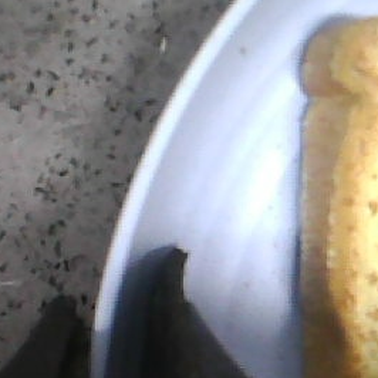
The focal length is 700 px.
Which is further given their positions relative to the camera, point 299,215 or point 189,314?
point 299,215

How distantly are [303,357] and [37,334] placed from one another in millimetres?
60

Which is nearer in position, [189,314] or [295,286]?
[189,314]

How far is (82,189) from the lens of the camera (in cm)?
13.6

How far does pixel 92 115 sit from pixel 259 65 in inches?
1.31

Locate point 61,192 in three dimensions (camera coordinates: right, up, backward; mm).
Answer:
(-25, -1, -135)

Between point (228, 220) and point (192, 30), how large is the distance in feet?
0.128

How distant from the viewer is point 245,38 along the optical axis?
127 mm

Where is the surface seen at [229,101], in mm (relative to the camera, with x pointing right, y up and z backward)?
(7, 16, -131)

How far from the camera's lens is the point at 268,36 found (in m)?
0.131

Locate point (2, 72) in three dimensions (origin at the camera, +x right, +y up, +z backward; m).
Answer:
(-0.036, 0.023, -0.132)

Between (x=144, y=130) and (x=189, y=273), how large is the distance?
0.098 feet

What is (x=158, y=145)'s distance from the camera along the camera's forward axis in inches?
4.59

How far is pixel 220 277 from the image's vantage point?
137mm

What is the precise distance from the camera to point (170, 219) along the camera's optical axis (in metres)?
0.126

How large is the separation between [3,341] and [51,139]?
40 mm

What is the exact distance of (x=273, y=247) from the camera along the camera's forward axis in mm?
142

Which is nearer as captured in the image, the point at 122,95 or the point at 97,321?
the point at 97,321

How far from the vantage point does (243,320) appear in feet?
0.459

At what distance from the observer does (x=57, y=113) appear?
134 millimetres
